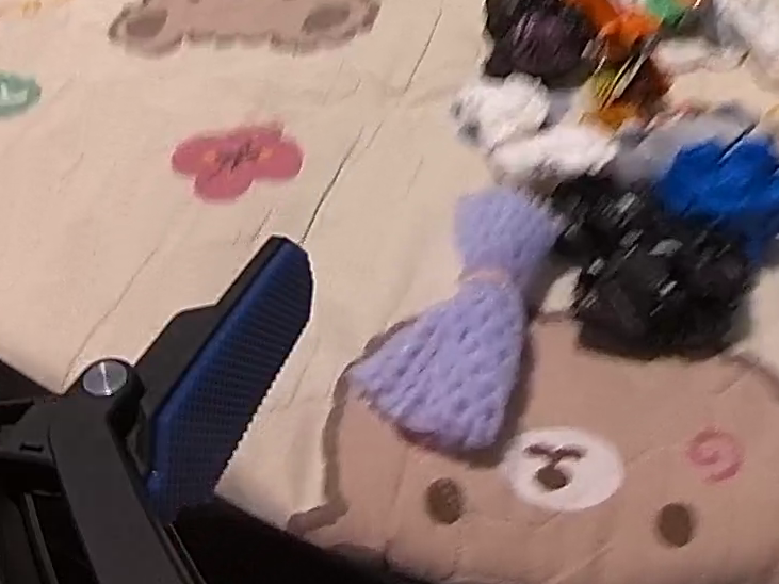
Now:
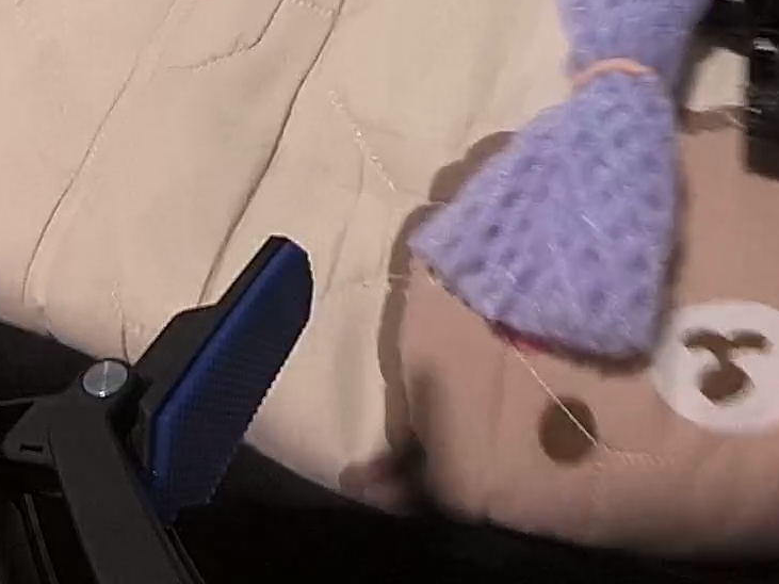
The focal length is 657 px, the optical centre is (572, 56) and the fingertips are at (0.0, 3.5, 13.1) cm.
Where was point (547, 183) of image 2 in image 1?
[438, 344]
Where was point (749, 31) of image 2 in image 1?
[589, 258]
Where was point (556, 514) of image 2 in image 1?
[434, 559]
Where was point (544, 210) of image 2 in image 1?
[434, 360]
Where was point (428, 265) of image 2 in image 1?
[360, 392]
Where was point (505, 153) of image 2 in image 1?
[413, 326]
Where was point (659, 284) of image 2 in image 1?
[504, 405]
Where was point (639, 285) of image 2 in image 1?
[489, 402]
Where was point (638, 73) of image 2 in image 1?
[498, 279]
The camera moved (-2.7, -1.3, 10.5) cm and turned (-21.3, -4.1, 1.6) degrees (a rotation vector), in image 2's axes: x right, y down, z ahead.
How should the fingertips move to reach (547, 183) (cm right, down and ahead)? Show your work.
Match in image 1: (438, 344)
Lens distortion: too large to triangulate
Depth: about 16.0 cm
Right of the camera = (x - centre x) * depth / focal length = (547 - 572) * 16.0 / 657 = -0.6 cm
Down from the camera = (y - centre y) * depth / focal length = (183 - 56) * 16.0 / 657 = 3.1 cm
From the fingertips = (right, down, depth) - fingertips = (-0.6, 3.1, 16.0) - (0.0, 3.5, 13.1) = (-0.6, -0.4, 2.9) cm
Between the fingers? no
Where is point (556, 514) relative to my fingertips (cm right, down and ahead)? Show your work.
Match in image 1: (434, 559)
Lens distortion: too large to triangulate
Depth: about 13.9 cm
Right of the camera: about -0.4 cm
Down from the camera: about 11.8 cm
From the fingertips = (right, down, depth) - fingertips = (-0.4, 11.8, 13.9) - (0.0, 3.5, 13.1) = (-0.4, 8.3, 0.8) cm
Between the fingers? no
